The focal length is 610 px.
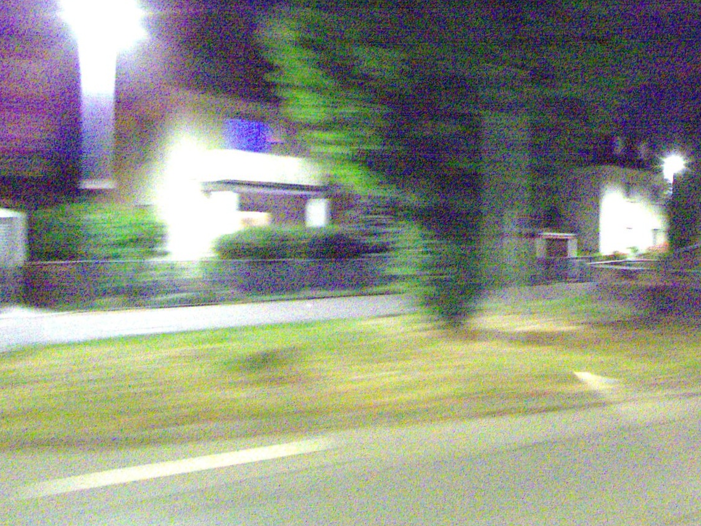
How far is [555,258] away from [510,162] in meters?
19.2

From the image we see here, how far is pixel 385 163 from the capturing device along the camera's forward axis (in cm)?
936

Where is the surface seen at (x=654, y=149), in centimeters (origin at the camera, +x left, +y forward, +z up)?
(-2194, 4129, 788)

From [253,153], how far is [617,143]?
91.9 feet

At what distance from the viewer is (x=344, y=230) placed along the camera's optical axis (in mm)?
19169

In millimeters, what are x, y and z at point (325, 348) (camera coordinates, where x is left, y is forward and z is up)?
(273, 7176, -950)

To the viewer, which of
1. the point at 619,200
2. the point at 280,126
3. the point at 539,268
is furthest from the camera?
the point at 619,200

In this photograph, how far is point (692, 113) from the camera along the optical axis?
1919 cm

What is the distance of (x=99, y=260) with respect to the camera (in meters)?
15.8

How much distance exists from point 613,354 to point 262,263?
40.7 ft

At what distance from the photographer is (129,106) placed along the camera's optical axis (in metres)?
21.9

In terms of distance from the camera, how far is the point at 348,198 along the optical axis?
22.9 meters

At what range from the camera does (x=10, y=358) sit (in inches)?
275

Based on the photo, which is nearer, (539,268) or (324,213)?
(324,213)

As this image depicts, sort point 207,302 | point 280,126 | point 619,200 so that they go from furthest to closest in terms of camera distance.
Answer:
point 619,200 > point 280,126 > point 207,302

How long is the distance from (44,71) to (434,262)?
546 cm

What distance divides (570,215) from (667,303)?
27.5 metres

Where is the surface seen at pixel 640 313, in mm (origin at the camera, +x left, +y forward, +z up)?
(-5072, 10072, -858)

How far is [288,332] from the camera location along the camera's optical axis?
826 centimetres

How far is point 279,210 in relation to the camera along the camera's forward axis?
21248mm

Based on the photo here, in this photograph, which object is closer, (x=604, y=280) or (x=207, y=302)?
(x=604, y=280)

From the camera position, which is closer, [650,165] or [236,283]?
[236,283]

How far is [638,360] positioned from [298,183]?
14.7 metres
